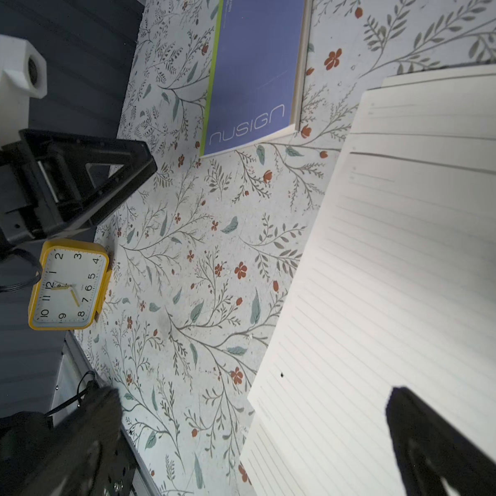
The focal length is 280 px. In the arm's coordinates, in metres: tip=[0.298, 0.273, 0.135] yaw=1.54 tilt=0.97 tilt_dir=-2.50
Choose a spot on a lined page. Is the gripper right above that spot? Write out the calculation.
Lined page: pixel (273, 478)
Where the gripper would land: (380, 362)
Error right in the picture ≈ -0.097 m
Error up in the picture ≈ -0.095 m
Picture right, in the arm's axes = (cos(yaw), sin(yaw)) = (cos(1.54), sin(1.54)) = (0.031, 1.000)
Picture up, in the arm's axes = (-sin(yaw), cos(yaw)) = (-1.000, 0.031)
Move = error right · picture right + error up · picture up = -0.097 · (0.031, 1.000) + (-0.095) · (-1.000, 0.031) = (0.092, -0.100) m
Goal = tip + move = (0.298, 0.273) + (0.092, -0.100) = (0.390, 0.173) m
Distance to move = √(0.092² + (-0.100)²) = 0.136 m
Lined up (within 0.02 m)? 0.136 ≥ 0.02, so no
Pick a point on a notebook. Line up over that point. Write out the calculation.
Notebook: pixel (256, 81)
Where the gripper would land: (380, 362)
Error right in the picture ≈ -0.102 m
Error up in the picture ≈ 0.256 m
Picture right, in the arm's axes = (cos(yaw), sin(yaw)) = (cos(1.54), sin(1.54)) = (0.031, 1.000)
Picture up, in the arm's axes = (-sin(yaw), cos(yaw)) = (-1.000, 0.031)
Move = error right · picture right + error up · picture up = -0.102 · (0.031, 1.000) + 0.256 · (-1.000, 0.031) = (-0.259, -0.094) m
Goal = tip + move = (0.298, 0.273) + (-0.259, -0.094) = (0.039, 0.179) m
Distance to move = √((-0.259)² + (-0.094)²) = 0.276 m
Already lined up (within 0.02 m)? 0.276 ≥ 0.02, so no
